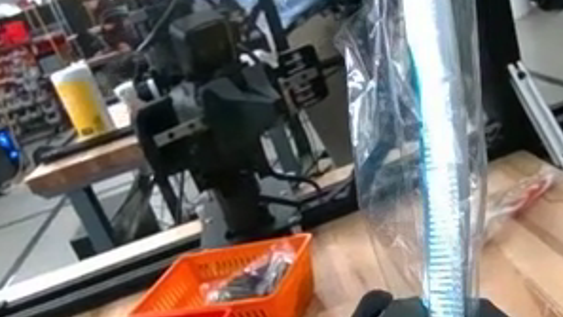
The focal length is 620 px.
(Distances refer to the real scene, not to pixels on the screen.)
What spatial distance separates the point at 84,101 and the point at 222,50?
1606mm

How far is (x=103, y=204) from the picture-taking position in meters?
2.06

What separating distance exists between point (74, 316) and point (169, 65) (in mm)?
364

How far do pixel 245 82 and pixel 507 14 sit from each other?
361 mm

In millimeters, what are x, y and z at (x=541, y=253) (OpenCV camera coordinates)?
(243, 88, 542)

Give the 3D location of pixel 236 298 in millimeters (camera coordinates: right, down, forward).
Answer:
(-42, 133, 586)

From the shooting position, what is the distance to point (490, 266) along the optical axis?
0.55 meters

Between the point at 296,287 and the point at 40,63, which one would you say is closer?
the point at 296,287

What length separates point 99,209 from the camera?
200.0 cm

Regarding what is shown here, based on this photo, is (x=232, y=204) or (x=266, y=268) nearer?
(x=266, y=268)

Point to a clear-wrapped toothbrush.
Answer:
(423, 111)

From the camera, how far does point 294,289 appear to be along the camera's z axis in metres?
0.57

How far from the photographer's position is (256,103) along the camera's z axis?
0.56 metres

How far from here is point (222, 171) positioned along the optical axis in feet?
2.44

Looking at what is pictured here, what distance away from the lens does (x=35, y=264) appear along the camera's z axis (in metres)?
3.96

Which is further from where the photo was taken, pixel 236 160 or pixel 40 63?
pixel 40 63

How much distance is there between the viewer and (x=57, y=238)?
429.6cm

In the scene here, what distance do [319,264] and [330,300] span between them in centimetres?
8.7
